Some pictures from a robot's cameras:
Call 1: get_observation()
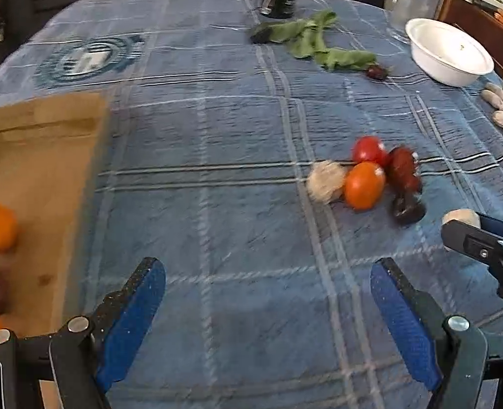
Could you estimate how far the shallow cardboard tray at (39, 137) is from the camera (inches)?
9 inches from the camera.
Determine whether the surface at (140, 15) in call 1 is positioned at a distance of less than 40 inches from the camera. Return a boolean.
true
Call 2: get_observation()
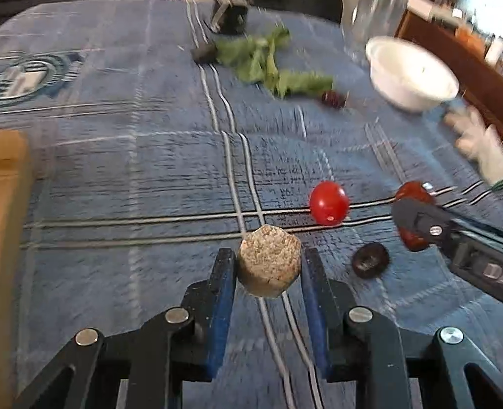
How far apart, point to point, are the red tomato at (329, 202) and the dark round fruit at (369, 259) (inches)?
I'd say 2 inches.
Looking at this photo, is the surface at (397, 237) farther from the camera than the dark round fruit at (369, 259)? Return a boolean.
true
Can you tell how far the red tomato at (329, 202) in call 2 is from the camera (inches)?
Maybe 8 inches.
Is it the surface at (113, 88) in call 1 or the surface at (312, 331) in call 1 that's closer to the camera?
Should be the surface at (312, 331) in call 1.
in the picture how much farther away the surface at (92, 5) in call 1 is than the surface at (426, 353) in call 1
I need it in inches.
Roughly 15 inches.
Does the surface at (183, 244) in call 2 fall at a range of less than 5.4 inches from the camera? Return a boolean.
false
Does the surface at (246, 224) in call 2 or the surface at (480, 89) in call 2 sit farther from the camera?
Looks like the surface at (480, 89) in call 2.
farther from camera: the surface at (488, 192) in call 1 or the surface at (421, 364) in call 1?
The surface at (488, 192) in call 1 sits farther back.
